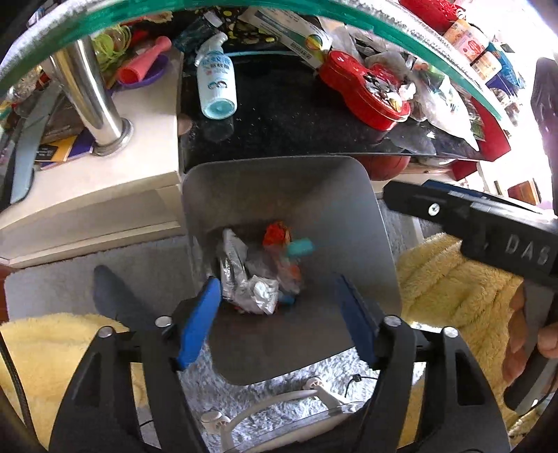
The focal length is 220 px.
At which pixel can you see a grey bin, and how far away, in centimetres?
=> <377, 244>, 20.8 centimetres
I need the actual distance from the surface at <197, 232> to the surface at <145, 65>, not the on-screen one.
=> Around 23.1 centimetres
Hey, which is nearer the camera, the surface at <293, 58> or the surface at <105, 183>?
=> The surface at <105, 183>
